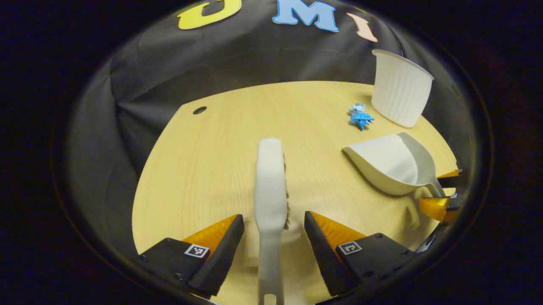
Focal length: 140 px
Q1. So how far away from us is the surface at column 190, row 241 in this picture, in cm?
A1. 7.0

Q2. Depth estimate for the wooden desktop at column 204, row 169, please. Use cm.
A2. 23.1

Q3. Can you tell how far the surface at column 212, row 138 is from the camera, in cm?
A3. 28.6

Q4. I'd like to know the distance between the wooden desktop at column 204, row 169 and the surface at column 307, row 223. Use cm.
A4. 20.5

